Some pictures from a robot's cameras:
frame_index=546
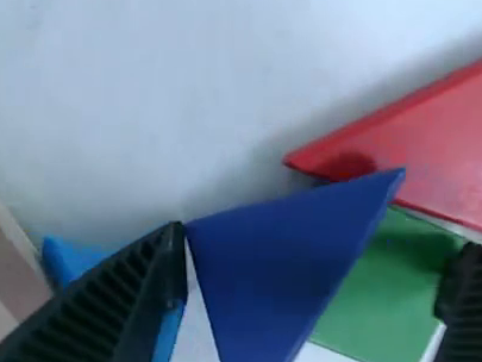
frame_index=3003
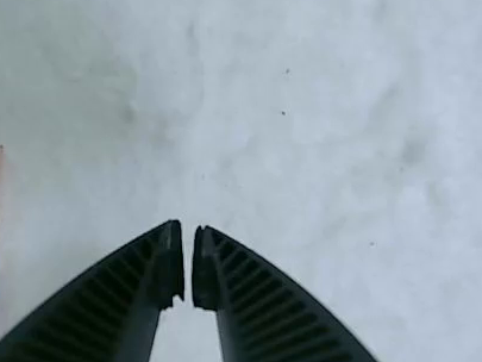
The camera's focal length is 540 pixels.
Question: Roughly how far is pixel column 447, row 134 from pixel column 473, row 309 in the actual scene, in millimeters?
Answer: around 56 mm

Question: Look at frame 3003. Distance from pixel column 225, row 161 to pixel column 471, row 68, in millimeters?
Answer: around 78 mm

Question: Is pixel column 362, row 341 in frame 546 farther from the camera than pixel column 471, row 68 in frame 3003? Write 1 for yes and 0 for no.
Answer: 0

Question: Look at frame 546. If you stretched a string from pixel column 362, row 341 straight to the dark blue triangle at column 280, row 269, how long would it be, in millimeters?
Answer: around 35 mm

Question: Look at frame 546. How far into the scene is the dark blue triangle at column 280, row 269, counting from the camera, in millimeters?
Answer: around 103 mm

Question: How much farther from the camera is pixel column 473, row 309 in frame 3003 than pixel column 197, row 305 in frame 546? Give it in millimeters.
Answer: 50 mm

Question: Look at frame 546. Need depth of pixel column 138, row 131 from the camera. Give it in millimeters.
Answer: around 116 mm

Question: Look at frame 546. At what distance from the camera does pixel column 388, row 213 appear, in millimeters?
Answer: around 119 mm

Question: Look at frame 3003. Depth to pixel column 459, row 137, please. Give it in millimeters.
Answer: around 167 mm

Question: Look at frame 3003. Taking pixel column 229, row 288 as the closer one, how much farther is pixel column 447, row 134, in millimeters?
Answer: around 59 mm

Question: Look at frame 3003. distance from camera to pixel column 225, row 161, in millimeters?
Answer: around 162 mm

